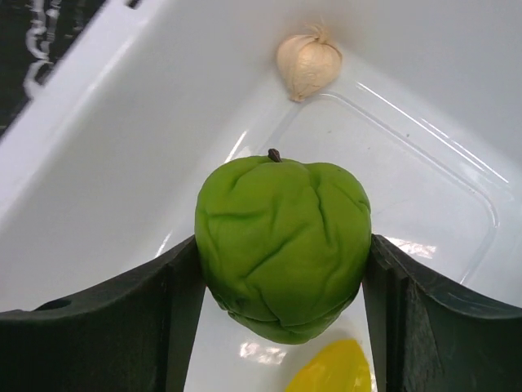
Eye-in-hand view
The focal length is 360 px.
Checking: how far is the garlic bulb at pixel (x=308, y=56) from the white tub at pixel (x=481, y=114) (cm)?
13.7 cm
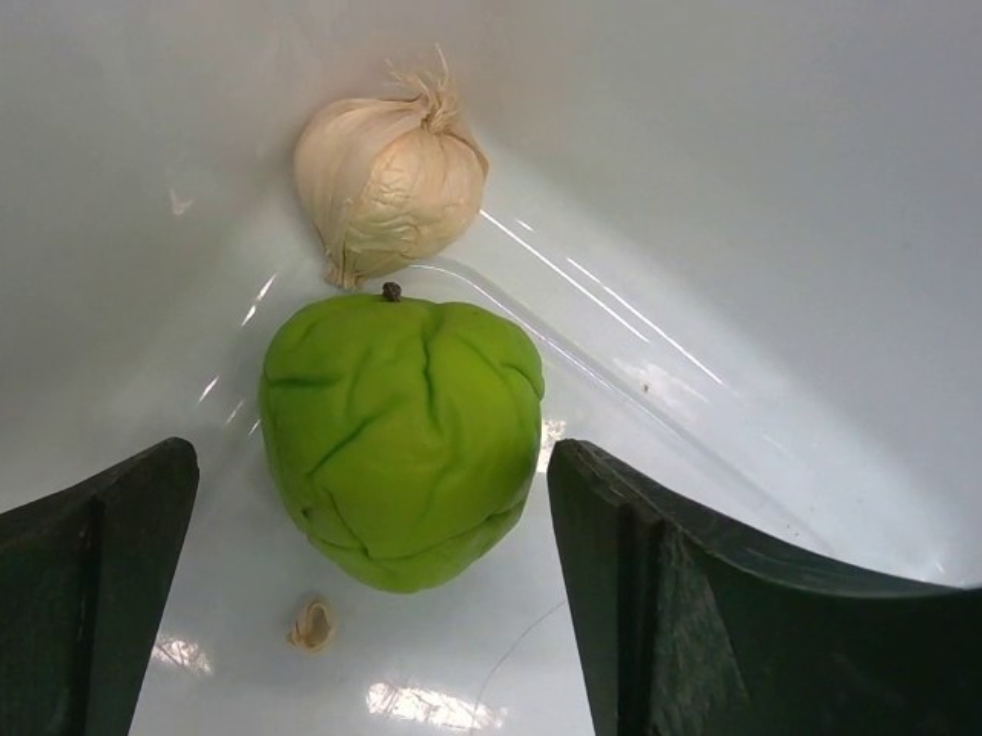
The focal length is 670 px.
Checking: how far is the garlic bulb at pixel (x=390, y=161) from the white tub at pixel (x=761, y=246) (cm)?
10.0 cm
